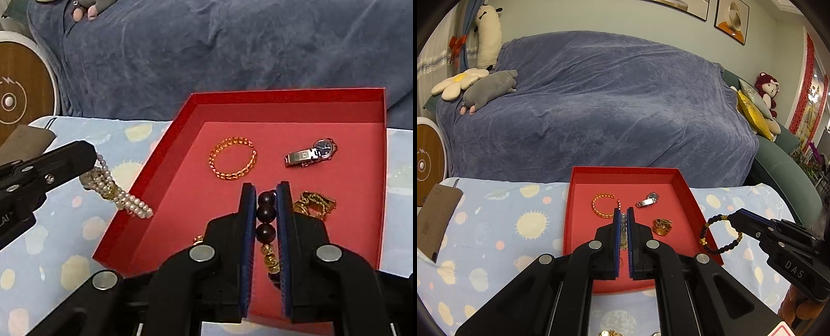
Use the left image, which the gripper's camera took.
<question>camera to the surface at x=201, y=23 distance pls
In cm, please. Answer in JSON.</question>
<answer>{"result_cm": 78.5}</answer>
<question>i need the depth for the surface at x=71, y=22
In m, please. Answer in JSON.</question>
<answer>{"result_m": 1.094}</answer>
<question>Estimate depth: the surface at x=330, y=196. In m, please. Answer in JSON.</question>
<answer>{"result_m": 0.287}</answer>
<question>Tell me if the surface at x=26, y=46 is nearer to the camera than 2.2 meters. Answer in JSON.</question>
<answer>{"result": true}</answer>
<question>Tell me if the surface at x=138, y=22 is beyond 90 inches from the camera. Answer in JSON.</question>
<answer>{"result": false}</answer>
